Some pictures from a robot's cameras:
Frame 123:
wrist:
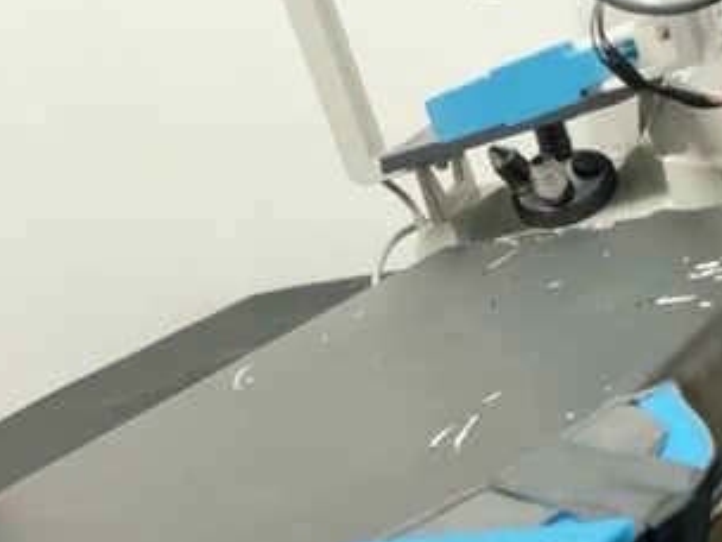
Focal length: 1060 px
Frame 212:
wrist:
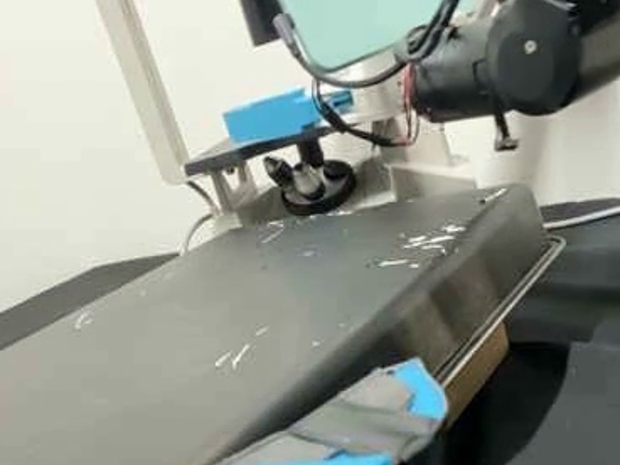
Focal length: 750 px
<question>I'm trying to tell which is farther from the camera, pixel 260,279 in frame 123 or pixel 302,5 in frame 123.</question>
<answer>pixel 260,279 in frame 123</answer>
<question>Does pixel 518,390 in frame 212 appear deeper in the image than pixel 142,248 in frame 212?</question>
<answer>no</answer>
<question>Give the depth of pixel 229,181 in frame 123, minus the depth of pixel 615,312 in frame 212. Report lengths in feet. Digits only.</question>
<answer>2.6</answer>
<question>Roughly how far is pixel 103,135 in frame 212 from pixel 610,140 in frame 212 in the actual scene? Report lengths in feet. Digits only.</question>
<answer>2.4</answer>
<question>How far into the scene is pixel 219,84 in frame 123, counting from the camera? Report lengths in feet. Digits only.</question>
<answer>4.0</answer>
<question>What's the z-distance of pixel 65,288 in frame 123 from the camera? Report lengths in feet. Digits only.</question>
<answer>4.0</answer>
